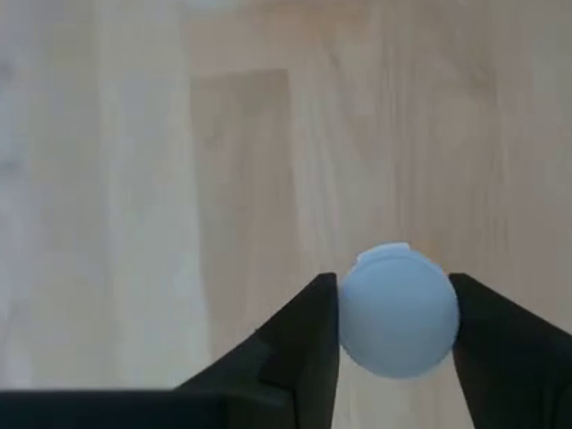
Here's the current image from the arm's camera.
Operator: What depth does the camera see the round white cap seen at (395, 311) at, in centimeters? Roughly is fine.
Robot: Estimated at 10 centimeters.
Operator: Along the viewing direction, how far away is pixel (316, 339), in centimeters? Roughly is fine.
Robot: It's 7 centimeters away.
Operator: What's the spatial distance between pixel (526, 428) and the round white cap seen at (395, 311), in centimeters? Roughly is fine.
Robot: I get 4 centimeters.
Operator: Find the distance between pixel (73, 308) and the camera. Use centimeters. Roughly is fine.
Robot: Estimated at 24 centimeters.
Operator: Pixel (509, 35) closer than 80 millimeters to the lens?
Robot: No.
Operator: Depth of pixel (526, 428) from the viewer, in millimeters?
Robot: Its depth is about 63 millimeters.
